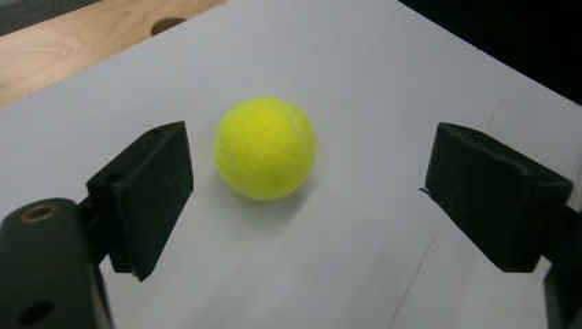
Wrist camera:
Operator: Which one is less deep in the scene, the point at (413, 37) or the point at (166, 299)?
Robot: the point at (166, 299)
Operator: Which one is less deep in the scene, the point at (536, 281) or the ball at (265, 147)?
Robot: the ball at (265, 147)
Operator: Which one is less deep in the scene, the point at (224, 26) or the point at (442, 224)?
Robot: the point at (442, 224)
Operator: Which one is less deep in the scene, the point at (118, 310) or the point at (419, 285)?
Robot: the point at (118, 310)
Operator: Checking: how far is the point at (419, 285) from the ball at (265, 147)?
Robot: around 14.4 cm
